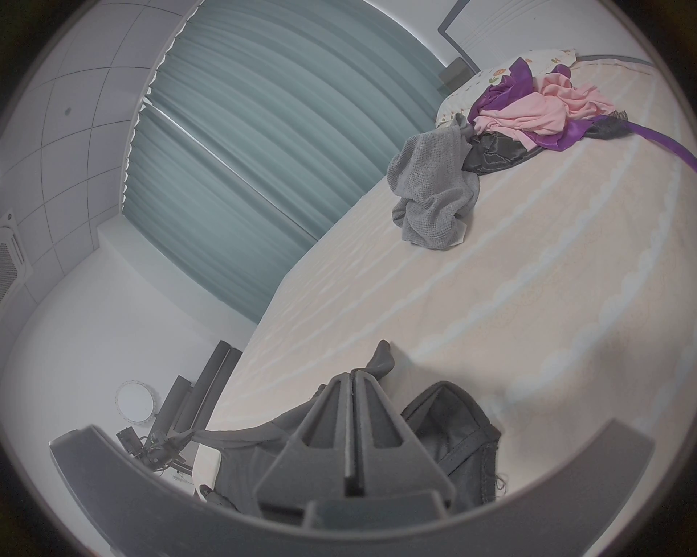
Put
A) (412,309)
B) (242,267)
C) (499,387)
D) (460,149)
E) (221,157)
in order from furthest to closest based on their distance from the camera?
1. (242,267)
2. (221,157)
3. (460,149)
4. (412,309)
5. (499,387)

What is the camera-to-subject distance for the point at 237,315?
2.35 meters

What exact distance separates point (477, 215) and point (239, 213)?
186.5cm

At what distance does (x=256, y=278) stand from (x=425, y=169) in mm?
2120

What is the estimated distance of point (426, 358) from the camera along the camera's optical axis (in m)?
0.17

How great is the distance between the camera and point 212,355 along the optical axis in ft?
5.98

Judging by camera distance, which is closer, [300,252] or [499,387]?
[499,387]

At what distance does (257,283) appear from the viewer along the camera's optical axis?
2.06 metres

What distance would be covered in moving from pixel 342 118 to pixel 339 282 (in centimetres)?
129.7

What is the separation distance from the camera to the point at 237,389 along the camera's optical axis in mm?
578

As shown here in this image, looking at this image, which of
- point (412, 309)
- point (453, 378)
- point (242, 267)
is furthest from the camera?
point (242, 267)

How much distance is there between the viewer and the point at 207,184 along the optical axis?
1377 mm

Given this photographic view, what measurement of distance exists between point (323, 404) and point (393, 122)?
5.183 feet

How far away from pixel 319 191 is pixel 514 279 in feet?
4.92

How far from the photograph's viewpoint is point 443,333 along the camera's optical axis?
0.17 meters

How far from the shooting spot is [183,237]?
1695 millimetres

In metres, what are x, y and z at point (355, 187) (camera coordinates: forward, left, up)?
(1.373, -0.058, 0.704)

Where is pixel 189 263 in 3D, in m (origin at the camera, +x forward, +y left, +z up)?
(1.892, 1.963, 0.187)

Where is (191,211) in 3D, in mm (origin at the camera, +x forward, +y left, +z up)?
(1524, 1614, 690)

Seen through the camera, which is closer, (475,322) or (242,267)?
(475,322)

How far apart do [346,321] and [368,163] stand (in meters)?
1.33

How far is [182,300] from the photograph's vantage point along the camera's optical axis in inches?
72.82

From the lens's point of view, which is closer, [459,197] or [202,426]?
[459,197]
